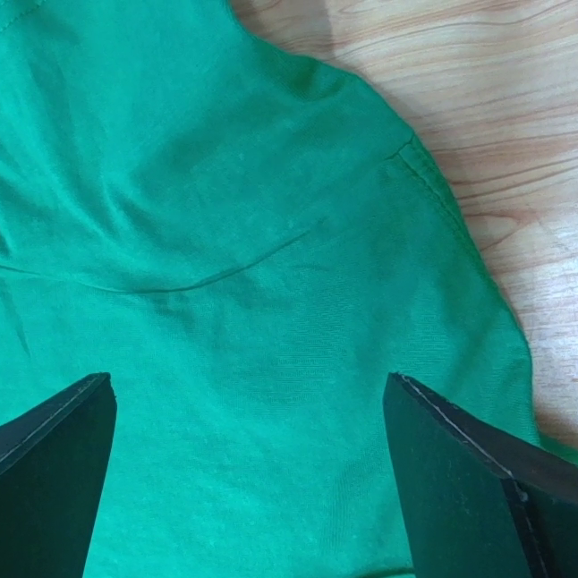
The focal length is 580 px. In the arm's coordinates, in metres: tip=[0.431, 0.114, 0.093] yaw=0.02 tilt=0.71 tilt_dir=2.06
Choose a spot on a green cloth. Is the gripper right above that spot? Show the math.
Green cloth: pixel (210, 247)
Going straight down, the gripper lands at: (320, 319)
Offset right in the picture: about -0.044 m
Offset up in the picture: about 0.025 m
Picture right, in the arm's axes = (cos(yaw), sin(yaw)) = (cos(0.02), sin(0.02)) = (1.000, 0.020)
Picture up, in the arm's axes = (-sin(yaw), cos(yaw)) = (-0.020, 1.000)
Move = offset right * picture right + offset up * picture up = -0.044 * (1.000, 0.020) + 0.025 * (-0.020, 1.000) = (-0.044, 0.024) m
Target = tip + move = (0.431, 0.114) + (-0.044, 0.024) = (0.387, 0.138) m
Length of the move = sqrt((-0.044)^2 + 0.024^2) = 0.050 m
Lined up (within 0.02 m)? 0.050 >= 0.02, so no
